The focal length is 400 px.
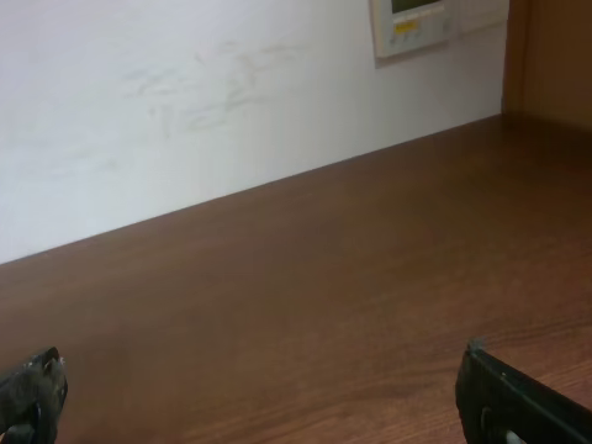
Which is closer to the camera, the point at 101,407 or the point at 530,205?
the point at 101,407

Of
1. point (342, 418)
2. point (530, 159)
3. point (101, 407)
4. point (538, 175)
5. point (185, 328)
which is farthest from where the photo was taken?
point (530, 159)

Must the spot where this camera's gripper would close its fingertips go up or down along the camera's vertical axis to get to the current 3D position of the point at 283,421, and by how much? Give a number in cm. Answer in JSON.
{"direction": "down", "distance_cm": 10.2}

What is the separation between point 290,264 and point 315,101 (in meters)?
0.289

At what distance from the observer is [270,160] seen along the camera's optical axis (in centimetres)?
62.7

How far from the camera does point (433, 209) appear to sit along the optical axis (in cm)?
48.1

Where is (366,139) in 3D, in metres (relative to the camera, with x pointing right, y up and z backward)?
(0.113, 0.133, -0.660)

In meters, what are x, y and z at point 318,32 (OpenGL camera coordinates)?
(0.031, 0.268, -0.568)

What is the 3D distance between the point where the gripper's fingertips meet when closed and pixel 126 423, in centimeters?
25.8

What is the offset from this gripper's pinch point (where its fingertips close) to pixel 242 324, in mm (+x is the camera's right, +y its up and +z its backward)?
(-41, -60, -270)

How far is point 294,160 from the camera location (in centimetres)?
63.8

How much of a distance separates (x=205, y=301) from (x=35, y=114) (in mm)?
354

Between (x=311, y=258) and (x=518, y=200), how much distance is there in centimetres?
24.0

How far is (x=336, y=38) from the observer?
579 mm

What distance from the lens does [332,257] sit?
432 mm

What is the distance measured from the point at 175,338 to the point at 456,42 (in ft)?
1.939

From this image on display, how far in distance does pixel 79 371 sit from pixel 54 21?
0.417 meters

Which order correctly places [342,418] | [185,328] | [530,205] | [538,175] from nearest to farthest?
1. [342,418]
2. [185,328]
3. [530,205]
4. [538,175]

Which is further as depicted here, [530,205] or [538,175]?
[538,175]

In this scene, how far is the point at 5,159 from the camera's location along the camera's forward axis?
513 millimetres

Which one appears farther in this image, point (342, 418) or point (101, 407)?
point (101, 407)

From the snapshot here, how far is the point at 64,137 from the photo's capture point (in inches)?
20.65

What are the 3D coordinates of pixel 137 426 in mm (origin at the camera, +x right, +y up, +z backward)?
(-118, -152, -287)

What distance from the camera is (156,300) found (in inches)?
16.48

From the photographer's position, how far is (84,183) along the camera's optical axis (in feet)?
1.827

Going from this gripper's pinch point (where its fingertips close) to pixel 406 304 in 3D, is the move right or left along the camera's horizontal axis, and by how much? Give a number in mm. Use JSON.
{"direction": "right", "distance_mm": 102}

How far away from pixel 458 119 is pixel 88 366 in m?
0.649
